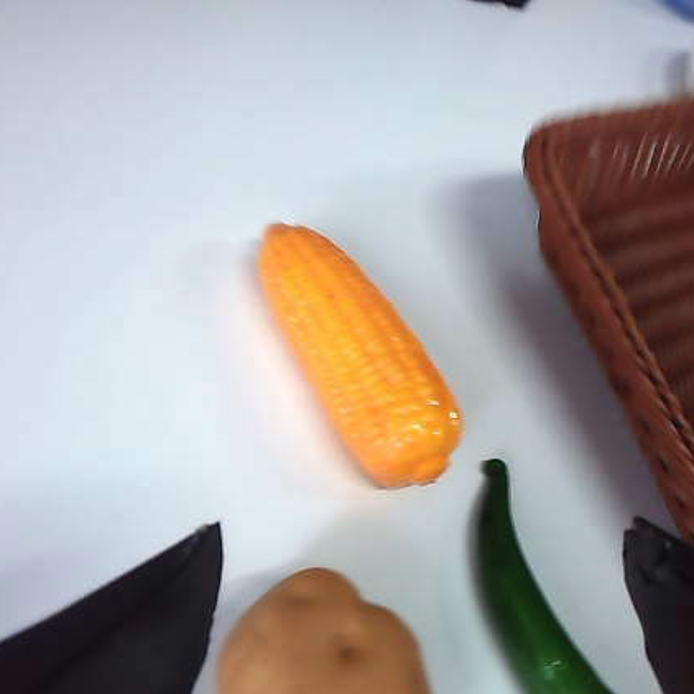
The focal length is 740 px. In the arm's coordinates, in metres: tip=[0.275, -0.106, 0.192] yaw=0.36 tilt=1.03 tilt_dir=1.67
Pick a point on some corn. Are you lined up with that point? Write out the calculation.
Corn: at (388, 403)
Where the gripper would land if it went straight down: (273, 692)
Gap right in the picture ≈ 0.036 m
Gap up in the picture ≈ 0.116 m
Picture right, in the arm's axes = (cos(yaw), sin(yaw)) = (cos(0.36), sin(0.36)) = (0.936, 0.352)
Picture up, in the arm's axes = (-sin(yaw), cos(yaw)) = (-0.352, 0.936)
Move = gap right × picture right + gap up × picture up = 0.036 × (0.936, 0.352) + 0.116 × (-0.352, 0.936) = (-0.007, 0.121) m
New position = tip + move = (0.275, -0.106) + (-0.007, 0.121) = (0.268, 0.015) m
Length of the move = √((-0.007)² + 0.121²) = 0.121 m
Lined up (within 0.02 m)? 0.121 ≥ 0.02, so no
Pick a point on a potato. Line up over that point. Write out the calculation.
Potato: at (323, 683)
Where the gripper would land if it went straight down: (273, 692)
Gap right in the picture ≈ 0.014 m
Gap up in the picture ≈ 0.002 m
Picture right, in the arm's axes = (cos(yaw), sin(yaw)) = (cos(0.36), sin(0.36)) = (0.936, 0.352)
Picture up, in the arm's axes = (-sin(yaw), cos(yaw)) = (-0.352, 0.936)
Move = gap right × picture right + gap up × picture up = 0.014 × (0.936, 0.352) + 0.002 × (-0.352, 0.936) = (0.012, 0.007) m
New position = tip + move = (0.275, -0.106) + (0.012, 0.007) = (0.287, -0.099) m
Length of the move = √(0.012² + 0.007²) = 0.014 m
Already lined up (within 0.02 m)? 0.014 < 0.02, so yes
